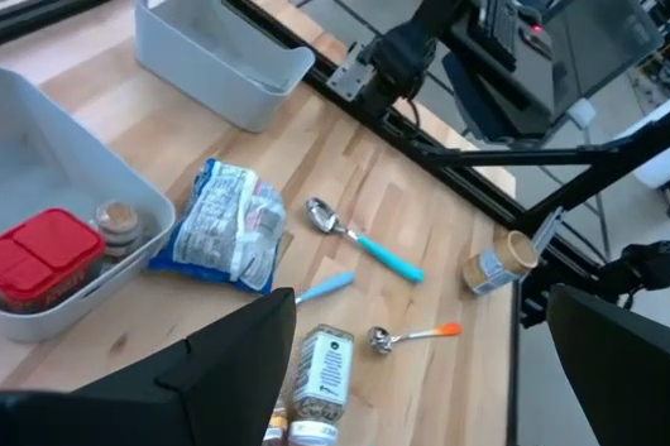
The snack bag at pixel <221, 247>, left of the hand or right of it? left
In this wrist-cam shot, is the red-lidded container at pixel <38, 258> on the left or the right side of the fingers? left
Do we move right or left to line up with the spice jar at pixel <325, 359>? left
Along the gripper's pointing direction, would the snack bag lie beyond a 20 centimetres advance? yes
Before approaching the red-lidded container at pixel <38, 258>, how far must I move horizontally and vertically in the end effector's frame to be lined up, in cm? 24.7 centimetres to the left, 5.5 centimetres down
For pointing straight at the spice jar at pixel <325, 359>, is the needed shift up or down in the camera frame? down
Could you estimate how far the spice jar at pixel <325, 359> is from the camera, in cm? about 40.1 centimetres
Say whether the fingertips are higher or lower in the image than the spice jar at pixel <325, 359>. higher
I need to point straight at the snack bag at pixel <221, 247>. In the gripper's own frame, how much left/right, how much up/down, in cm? 17.1 centimetres to the left, 9.4 centimetres down
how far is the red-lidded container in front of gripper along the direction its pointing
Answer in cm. about 15.4 centimetres
